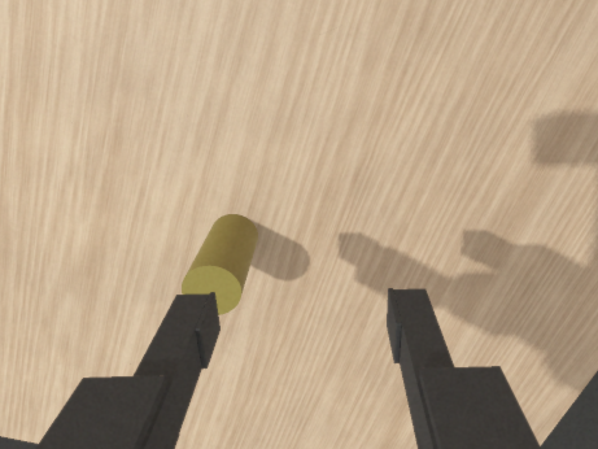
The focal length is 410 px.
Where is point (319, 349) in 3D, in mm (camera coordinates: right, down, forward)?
(17, 89, 305)

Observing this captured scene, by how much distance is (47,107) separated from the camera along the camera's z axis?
0.24m

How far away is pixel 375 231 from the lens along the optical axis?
0.856ft

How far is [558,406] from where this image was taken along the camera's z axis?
12.64 inches

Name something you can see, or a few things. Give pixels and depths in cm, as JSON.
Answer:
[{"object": "cylinder", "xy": [223, 261], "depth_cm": 21.3}]

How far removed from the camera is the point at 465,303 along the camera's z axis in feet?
0.92

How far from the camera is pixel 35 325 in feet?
1.00

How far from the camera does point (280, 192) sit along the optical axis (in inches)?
9.94

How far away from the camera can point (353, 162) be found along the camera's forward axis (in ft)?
0.79

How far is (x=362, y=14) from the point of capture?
0.21 m
